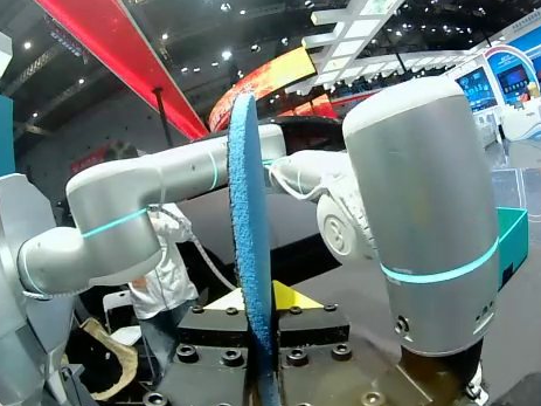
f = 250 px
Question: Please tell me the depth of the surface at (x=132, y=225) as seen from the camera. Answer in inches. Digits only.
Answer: 12.4

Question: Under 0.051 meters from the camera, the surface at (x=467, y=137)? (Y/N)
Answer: N

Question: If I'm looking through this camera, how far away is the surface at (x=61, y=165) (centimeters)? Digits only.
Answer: 515.5

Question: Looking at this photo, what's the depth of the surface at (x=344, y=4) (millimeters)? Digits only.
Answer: 5127

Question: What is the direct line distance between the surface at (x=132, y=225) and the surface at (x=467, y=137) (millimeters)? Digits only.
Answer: 380

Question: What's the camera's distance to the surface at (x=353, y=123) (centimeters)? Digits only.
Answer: 14.5

